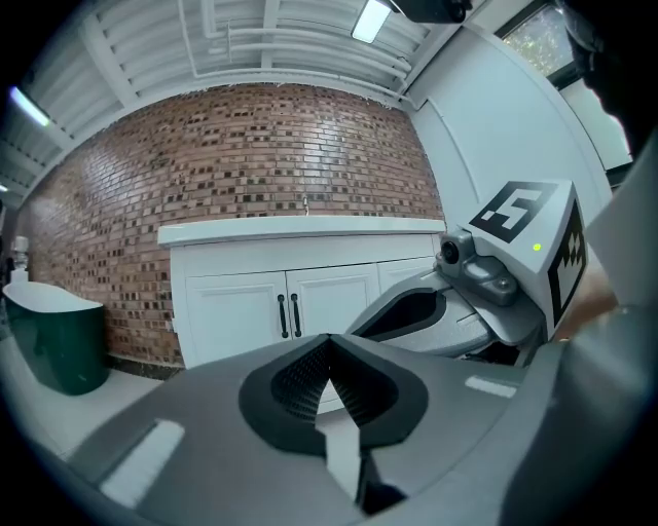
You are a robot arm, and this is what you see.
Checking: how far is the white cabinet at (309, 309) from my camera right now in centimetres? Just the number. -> 42.6
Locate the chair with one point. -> not in frame
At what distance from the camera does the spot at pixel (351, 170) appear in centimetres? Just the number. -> 104.8
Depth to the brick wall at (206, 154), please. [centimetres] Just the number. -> 76.5
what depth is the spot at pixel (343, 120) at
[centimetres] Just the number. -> 109.1
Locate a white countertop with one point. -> (298, 227)
